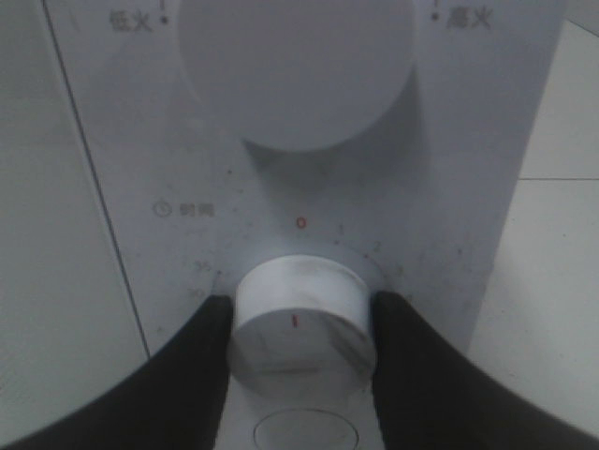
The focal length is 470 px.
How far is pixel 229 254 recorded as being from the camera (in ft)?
0.386

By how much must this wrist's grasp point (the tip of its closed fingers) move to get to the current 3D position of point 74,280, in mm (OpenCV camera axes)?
(-60, -11, 6)

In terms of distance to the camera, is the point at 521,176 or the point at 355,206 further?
the point at 521,176

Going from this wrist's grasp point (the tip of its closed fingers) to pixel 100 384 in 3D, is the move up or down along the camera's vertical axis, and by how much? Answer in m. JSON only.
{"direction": "down", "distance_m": 0.026}

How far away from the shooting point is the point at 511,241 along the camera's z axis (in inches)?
12.98

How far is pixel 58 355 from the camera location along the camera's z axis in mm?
144

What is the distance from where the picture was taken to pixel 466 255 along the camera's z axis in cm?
11.5

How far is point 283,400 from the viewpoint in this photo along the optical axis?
0.121m

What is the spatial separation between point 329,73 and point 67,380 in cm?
13.4

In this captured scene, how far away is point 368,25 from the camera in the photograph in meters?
0.070

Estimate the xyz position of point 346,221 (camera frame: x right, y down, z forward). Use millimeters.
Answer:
(11, 4, 110)

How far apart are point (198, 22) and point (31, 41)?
0.136 feet

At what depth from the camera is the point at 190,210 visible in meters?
0.111

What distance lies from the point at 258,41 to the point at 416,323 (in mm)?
64

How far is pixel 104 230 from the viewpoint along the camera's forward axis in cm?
11.6

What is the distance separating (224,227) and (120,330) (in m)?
0.051

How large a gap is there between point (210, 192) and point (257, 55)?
0.139 feet

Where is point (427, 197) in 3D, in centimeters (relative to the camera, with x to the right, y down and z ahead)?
(2.9, -0.2, 10.6)

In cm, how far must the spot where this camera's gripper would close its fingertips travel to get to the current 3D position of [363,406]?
4.8

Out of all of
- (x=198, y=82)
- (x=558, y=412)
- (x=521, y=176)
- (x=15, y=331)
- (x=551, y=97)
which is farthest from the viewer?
(x=551, y=97)

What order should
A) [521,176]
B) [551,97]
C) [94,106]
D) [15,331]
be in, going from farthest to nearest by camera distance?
[551,97] → [521,176] → [15,331] → [94,106]

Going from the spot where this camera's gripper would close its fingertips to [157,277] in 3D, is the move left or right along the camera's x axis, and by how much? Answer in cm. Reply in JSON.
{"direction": "left", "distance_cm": 3.8}

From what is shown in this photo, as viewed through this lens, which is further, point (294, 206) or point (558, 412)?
point (558, 412)

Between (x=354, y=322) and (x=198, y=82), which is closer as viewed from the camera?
(x=198, y=82)

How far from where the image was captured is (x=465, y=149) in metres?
0.099

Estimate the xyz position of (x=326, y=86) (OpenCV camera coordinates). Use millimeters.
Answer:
(4, -19, 75)

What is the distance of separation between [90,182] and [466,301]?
9.8cm
